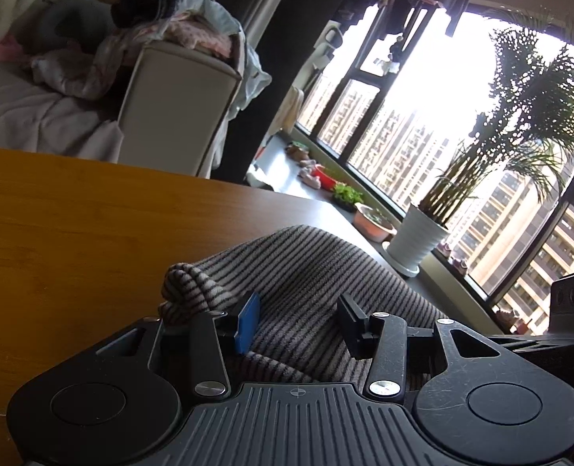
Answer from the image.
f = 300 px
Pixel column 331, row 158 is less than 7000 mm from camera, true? yes
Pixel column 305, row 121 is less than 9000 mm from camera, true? yes
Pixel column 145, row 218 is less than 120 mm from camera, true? no
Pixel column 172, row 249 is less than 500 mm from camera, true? yes
